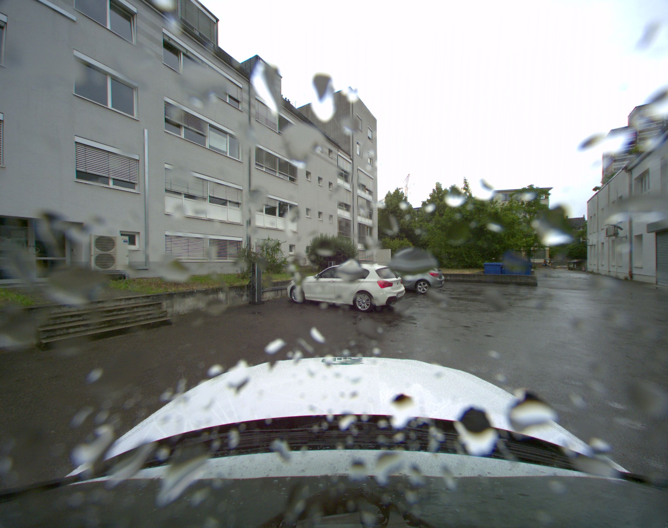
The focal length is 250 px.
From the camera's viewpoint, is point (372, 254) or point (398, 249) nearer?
point (398, 249)

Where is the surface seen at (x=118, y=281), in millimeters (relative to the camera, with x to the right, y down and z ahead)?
(-8379, 696, 9496)

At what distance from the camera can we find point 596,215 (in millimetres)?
28940

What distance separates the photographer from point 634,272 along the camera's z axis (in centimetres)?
1863

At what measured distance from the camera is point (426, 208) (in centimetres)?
4038

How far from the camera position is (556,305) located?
27.2ft

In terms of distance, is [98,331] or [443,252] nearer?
[98,331]

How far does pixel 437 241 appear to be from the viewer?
2413cm

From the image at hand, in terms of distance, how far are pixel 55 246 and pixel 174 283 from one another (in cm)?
799

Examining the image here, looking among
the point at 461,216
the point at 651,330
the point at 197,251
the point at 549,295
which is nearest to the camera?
the point at 651,330

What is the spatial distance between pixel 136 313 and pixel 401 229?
128 ft

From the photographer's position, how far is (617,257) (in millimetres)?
21503

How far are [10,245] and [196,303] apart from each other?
802cm

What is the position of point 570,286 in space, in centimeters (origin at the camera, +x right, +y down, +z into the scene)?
(1350, 134, 1454)

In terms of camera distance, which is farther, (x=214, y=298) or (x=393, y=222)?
(x=393, y=222)

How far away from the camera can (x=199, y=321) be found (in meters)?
6.84

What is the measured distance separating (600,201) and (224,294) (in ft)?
124

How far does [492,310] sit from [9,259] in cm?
1643

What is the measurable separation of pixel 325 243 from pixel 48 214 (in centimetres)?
1158

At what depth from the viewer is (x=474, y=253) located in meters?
23.4

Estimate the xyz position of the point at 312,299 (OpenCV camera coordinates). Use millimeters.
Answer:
(-887, 1259, 8671)

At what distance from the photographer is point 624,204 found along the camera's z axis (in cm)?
2006

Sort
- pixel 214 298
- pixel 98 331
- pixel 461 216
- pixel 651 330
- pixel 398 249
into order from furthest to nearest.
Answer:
pixel 398 249 > pixel 461 216 > pixel 214 298 > pixel 651 330 > pixel 98 331
